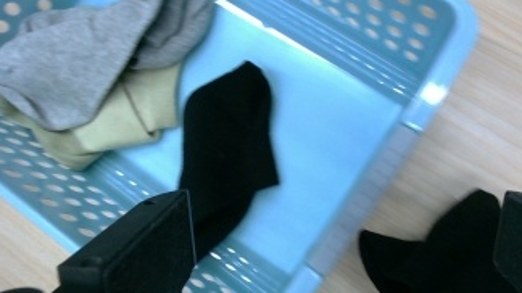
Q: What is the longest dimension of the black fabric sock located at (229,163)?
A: about 10 cm
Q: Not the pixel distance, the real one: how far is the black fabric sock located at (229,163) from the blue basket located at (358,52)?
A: about 12 cm
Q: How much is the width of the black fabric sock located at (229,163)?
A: about 6 cm
